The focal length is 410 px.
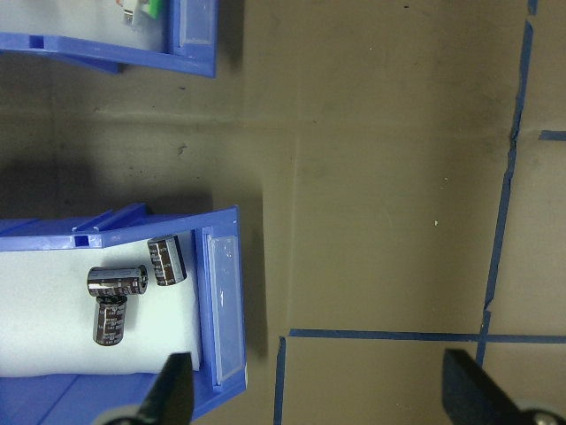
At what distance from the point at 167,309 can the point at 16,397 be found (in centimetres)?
17.6

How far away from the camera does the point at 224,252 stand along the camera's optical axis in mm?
389

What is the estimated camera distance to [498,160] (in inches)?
17.59

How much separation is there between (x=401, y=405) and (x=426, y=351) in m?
0.079

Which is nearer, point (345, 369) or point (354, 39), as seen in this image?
point (354, 39)

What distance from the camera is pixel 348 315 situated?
482mm

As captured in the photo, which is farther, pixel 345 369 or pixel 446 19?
pixel 345 369

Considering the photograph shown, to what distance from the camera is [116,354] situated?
44.6 centimetres

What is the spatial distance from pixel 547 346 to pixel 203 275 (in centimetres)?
42.4

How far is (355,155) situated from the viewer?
442mm

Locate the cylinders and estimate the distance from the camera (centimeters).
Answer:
(116,282), 40.6 centimeters

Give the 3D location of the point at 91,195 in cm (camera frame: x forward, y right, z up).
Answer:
(44.4, -21.2, 1.8)

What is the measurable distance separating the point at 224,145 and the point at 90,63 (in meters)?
0.145

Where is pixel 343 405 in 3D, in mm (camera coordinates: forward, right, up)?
(507, 71, -240)

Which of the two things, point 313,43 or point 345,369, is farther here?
point 345,369

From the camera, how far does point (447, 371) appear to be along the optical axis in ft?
0.461

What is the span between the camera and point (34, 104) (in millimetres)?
423

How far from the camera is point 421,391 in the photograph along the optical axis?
0.506 metres
